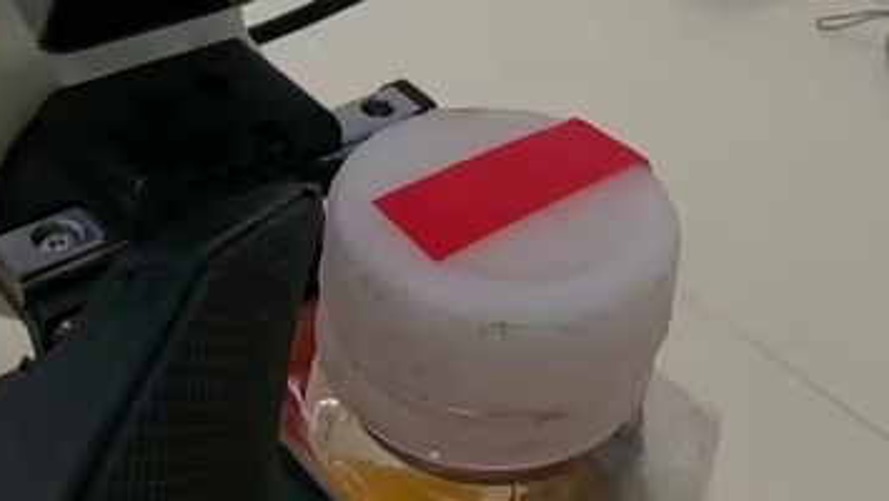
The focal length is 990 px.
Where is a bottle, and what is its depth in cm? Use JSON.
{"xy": [494, 427], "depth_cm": 10.4}
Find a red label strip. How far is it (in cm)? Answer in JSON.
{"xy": [504, 184], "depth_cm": 11.1}
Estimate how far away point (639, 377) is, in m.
0.110
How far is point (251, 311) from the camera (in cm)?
8.2
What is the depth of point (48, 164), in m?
0.155
